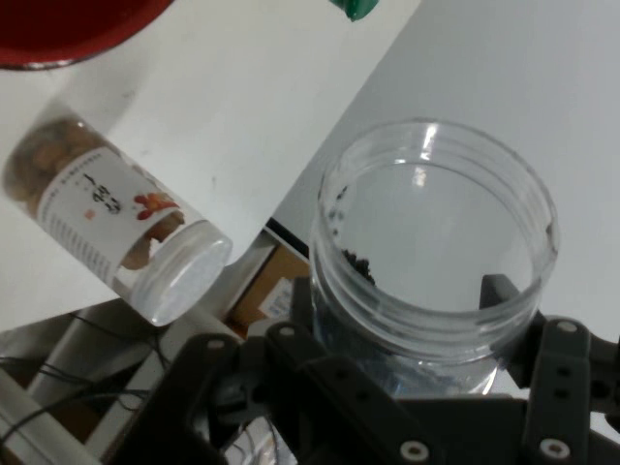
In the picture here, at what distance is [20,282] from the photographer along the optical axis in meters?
0.42

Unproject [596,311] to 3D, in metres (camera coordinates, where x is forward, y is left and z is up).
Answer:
(1.055, -0.509, -0.142)

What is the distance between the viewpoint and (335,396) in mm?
108

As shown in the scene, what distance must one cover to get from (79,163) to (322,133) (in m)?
0.50

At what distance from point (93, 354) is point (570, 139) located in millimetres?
1228

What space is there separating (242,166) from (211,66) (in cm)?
19.4

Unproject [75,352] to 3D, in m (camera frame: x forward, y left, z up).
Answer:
(1.447, 0.577, -0.295)

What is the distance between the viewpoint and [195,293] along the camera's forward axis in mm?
349

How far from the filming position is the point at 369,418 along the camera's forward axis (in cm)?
10.0

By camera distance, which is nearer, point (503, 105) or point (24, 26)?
point (24, 26)

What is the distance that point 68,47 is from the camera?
0.742 ft

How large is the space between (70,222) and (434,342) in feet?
0.79

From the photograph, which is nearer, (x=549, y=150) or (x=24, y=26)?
(x=24, y=26)

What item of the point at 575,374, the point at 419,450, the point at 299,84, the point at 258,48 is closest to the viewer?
the point at 419,450

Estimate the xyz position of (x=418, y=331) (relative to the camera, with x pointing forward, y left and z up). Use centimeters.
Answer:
(14.5, -2.6, -2.5)

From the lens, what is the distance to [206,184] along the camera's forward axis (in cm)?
58.3

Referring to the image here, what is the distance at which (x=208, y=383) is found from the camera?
4.87 inches

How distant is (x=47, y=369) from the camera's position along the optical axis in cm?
143.4

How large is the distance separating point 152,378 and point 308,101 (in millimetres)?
887

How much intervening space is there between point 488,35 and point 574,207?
0.33m

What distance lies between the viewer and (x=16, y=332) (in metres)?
1.53

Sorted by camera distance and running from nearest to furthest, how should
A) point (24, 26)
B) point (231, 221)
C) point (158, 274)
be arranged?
point (24, 26) < point (158, 274) < point (231, 221)

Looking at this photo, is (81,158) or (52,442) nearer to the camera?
(81,158)
